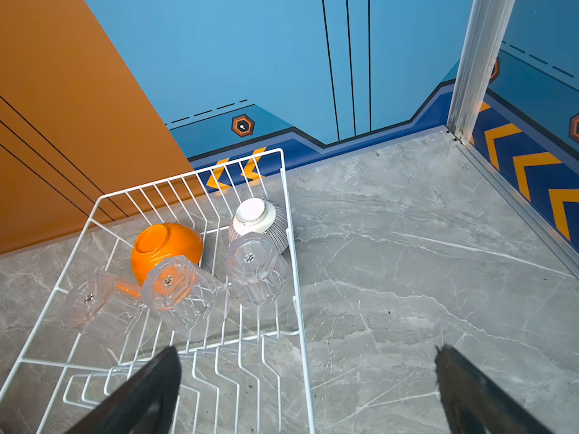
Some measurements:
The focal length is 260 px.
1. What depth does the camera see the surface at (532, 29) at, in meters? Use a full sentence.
The distance from the camera to the surface at (532, 29) comes out to 0.355 m.
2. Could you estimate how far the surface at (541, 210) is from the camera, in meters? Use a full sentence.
The surface at (541, 210) has a depth from the camera of 0.411 m.
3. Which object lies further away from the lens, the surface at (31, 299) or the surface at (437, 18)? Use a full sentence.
Between the surface at (437, 18) and the surface at (31, 299), the one that lies farther from the camera is the surface at (31, 299).
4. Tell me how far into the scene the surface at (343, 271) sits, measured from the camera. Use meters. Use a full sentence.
From where the picture was taken, the surface at (343, 271) is about 0.397 m away.
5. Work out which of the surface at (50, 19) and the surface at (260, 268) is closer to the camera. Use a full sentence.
Of the surface at (50, 19) and the surface at (260, 268), the camera is closer to the surface at (260, 268).
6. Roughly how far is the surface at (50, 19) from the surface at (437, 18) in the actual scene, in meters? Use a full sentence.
A string stretched from the surface at (50, 19) to the surface at (437, 18) would measure 0.585 m.
